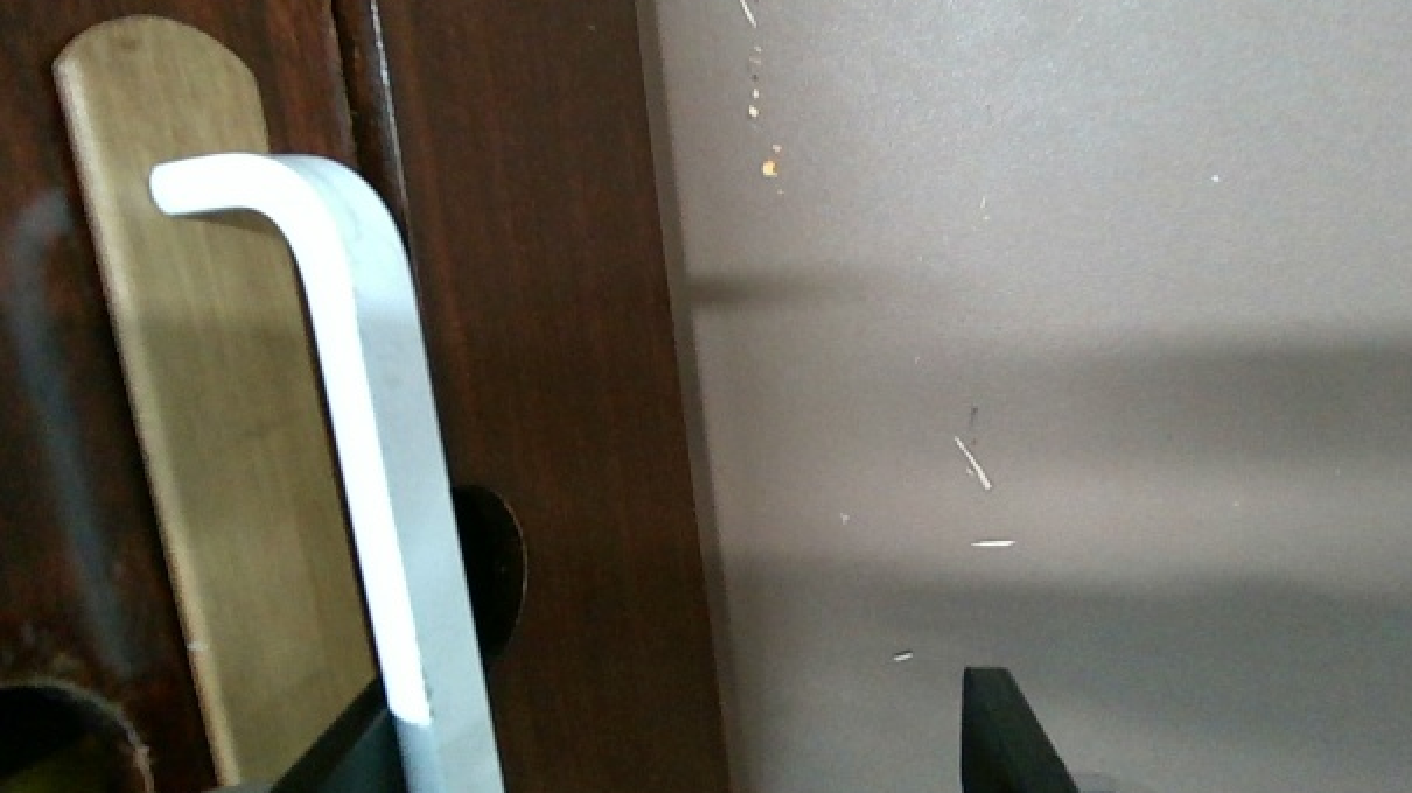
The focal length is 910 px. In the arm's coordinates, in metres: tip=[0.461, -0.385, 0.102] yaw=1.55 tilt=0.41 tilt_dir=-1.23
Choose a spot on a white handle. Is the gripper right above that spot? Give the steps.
White handle: at (348, 434)
Where the gripper would land: (861, 479)
Offset right in the picture ≈ -0.032 m
Offset up in the picture ≈ 0.058 m
Picture right, in the arm's axes = (cos(yaw), sin(yaw)) = (cos(1.55), sin(1.55)) = (0.021, 1.000)
Picture up, in the arm's axes = (-sin(yaw), cos(yaw)) = (-1.000, 0.021)
Move = offset right * picture right + offset up * picture up = -0.032 * (0.021, 1.000) + 0.058 * (-1.000, 0.021) = (-0.059, -0.031) m
New position = tip + move = (0.461, -0.385) + (-0.059, -0.031) = (0.402, -0.416) m
Length of the move = sqrt((-0.059)^2 + (-0.031)^2) = 0.067 m
Lined up (within 0.02 m)? 0.067 >= 0.02, so no
